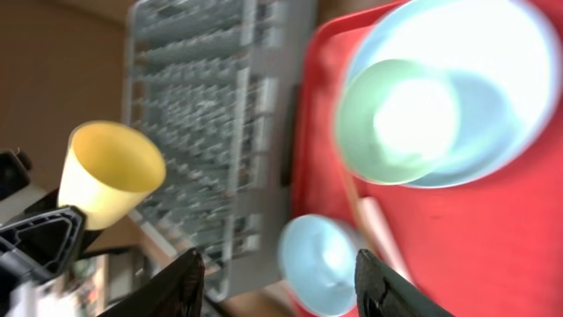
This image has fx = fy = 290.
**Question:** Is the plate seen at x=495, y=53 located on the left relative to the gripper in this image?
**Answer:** No

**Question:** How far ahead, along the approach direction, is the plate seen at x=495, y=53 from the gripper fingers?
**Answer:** 187 millimeters

